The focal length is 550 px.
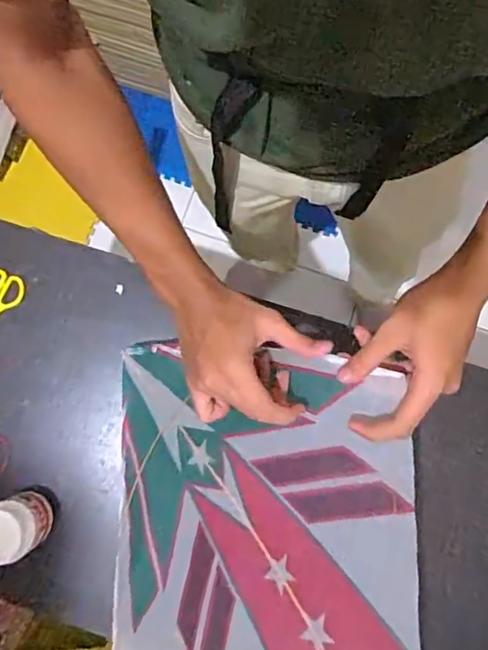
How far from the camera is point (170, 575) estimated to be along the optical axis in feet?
1.993

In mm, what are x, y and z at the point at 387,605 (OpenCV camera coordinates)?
(115, 218, 470)

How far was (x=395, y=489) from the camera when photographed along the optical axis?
46.7 cm

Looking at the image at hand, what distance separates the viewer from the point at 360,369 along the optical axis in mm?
456

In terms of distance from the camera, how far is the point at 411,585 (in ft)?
1.507

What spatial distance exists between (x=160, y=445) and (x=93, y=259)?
0.241 meters

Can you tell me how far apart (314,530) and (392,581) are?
7.5 cm

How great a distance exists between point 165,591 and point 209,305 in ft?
1.038

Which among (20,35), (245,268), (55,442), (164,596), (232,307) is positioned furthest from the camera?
(245,268)

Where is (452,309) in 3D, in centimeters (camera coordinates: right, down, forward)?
(16.2, -1.5, 42.4)

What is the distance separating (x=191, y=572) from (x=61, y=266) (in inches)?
14.72

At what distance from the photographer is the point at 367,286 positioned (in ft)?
3.995

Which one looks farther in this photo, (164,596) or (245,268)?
(245,268)

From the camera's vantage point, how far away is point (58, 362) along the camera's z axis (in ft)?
2.232

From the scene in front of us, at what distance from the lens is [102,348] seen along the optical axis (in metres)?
0.680

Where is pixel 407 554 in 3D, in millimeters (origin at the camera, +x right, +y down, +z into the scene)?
(131, 178, 462)

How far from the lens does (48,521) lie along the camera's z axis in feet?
2.073

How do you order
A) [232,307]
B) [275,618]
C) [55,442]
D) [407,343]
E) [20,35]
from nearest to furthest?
[20,35]
[407,343]
[232,307]
[275,618]
[55,442]

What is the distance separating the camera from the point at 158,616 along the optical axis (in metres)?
0.612

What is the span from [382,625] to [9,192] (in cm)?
63.5

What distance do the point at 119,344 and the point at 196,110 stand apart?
32.1 centimetres

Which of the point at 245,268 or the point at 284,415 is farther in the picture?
the point at 245,268

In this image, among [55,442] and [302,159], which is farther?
[55,442]
